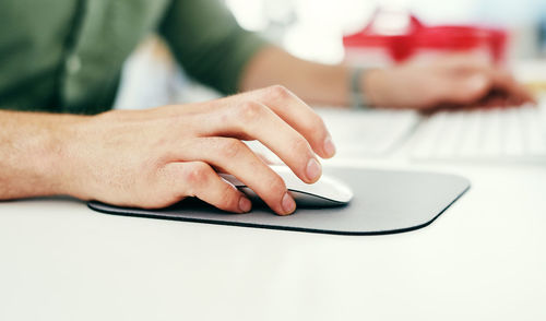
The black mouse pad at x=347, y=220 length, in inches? 9.5 in
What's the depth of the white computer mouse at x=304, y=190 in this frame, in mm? 523 mm
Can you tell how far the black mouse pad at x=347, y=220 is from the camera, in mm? 514 mm
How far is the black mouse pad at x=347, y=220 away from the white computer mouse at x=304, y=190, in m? 0.033 m
